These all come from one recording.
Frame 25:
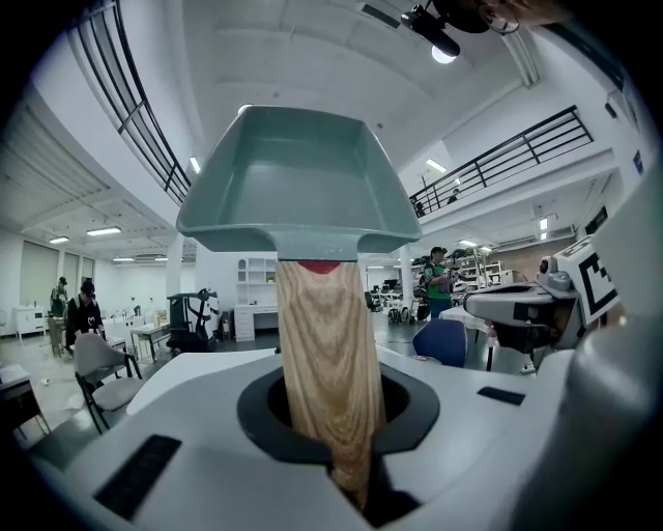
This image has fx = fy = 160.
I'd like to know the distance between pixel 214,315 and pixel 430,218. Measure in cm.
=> 549 centimetres.
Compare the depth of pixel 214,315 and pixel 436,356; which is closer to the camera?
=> Pixel 436,356.
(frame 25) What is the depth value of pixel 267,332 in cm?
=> 361 centimetres.
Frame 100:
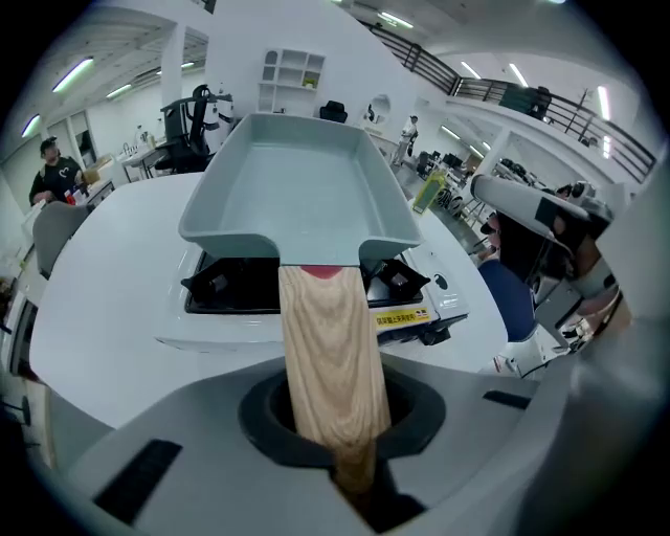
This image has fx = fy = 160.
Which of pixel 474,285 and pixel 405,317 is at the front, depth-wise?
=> Pixel 405,317.
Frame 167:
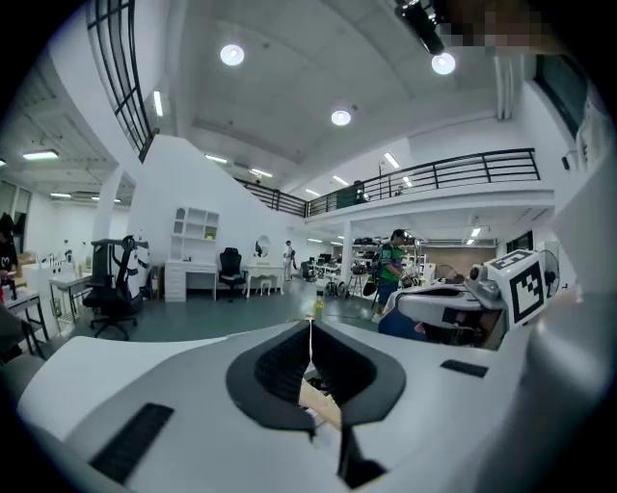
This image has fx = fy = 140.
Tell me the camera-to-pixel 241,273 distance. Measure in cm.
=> 329 centimetres.
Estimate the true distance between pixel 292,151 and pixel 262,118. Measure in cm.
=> 201 centimetres.
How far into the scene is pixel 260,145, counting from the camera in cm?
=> 543 centimetres.
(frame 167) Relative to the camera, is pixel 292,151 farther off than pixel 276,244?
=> Yes.
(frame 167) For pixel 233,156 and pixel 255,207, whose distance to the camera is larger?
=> Pixel 233,156.
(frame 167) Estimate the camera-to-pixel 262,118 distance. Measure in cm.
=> 423 centimetres.
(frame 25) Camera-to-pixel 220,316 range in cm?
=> 301 centimetres.
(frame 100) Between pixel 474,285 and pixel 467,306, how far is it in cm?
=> 25 centimetres.
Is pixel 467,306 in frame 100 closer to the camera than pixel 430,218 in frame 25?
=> Yes.
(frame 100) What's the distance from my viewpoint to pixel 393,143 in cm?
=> 249 centimetres.
